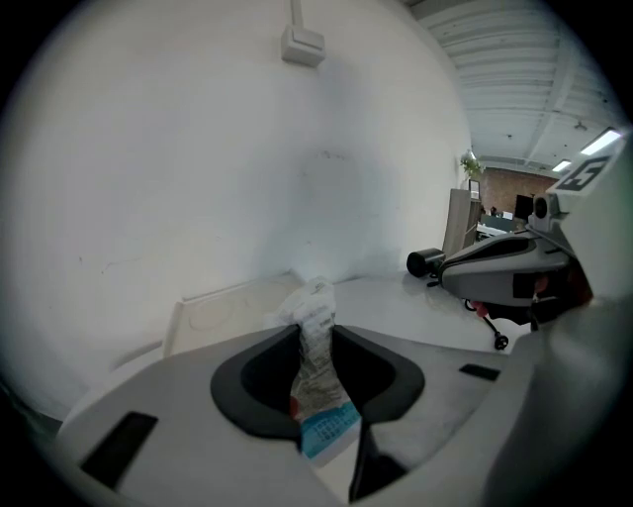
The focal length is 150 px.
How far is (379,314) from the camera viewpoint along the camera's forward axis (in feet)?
0.932

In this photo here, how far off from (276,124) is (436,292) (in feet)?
1.705

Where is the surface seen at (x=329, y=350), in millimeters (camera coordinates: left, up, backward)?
(-10, -68, -95)

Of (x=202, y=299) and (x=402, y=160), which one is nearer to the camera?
(x=202, y=299)

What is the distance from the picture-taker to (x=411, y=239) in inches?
22.56

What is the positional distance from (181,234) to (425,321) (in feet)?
1.589

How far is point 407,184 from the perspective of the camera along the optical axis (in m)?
0.463

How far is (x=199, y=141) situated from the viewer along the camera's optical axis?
0.567ft

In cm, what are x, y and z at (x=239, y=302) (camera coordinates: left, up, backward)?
(13.4, -8.6, -23.9)

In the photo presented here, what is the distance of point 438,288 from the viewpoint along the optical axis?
32.4cm

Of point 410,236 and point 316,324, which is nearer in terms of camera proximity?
point 316,324

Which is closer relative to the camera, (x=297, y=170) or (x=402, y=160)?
(x=297, y=170)

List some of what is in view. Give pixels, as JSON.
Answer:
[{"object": "packet", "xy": [318, 397]}]

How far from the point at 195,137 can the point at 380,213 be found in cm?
47.6

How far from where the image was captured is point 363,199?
1.236ft

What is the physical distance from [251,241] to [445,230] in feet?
3.739

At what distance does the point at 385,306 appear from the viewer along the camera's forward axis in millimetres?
303

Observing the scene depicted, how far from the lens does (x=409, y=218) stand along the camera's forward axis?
52.3 centimetres
